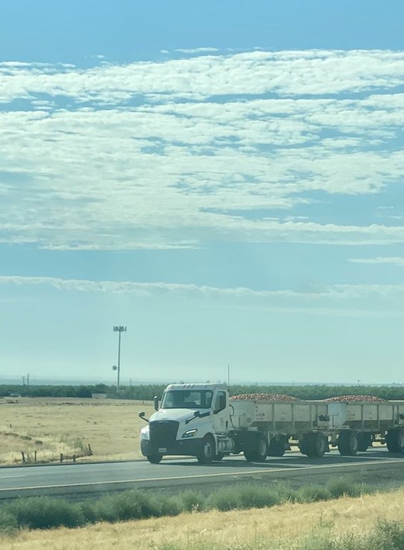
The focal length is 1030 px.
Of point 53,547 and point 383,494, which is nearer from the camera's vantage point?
point 53,547

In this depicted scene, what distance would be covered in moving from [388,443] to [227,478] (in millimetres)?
17056

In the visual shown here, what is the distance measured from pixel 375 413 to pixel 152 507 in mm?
24826

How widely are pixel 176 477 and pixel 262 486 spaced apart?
19.7 feet

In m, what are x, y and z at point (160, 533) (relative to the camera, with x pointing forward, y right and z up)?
(19.49, -0.79, -4.95)

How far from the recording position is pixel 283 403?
142 ft

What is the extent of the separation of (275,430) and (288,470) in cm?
599

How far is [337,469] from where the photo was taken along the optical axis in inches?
1482

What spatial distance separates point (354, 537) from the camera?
14170 millimetres

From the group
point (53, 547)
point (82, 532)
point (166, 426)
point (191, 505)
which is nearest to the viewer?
point (53, 547)

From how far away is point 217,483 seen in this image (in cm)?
3211

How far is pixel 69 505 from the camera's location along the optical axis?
2465 centimetres

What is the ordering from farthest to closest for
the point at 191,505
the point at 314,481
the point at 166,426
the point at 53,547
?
the point at 166,426, the point at 314,481, the point at 191,505, the point at 53,547

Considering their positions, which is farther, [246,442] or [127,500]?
[246,442]

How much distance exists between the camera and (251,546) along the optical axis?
1317 cm

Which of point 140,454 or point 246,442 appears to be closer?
point 246,442

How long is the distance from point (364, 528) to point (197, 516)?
6.82 meters

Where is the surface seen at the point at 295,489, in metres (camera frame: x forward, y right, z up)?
(29.88, 2.76, -6.32)

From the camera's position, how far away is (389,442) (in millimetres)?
48976

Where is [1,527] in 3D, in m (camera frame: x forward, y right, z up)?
(21.82, -4.29, -5.39)

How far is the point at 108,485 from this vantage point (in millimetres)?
31503

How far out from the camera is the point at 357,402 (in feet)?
154

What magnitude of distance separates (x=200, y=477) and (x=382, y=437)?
1966 centimetres
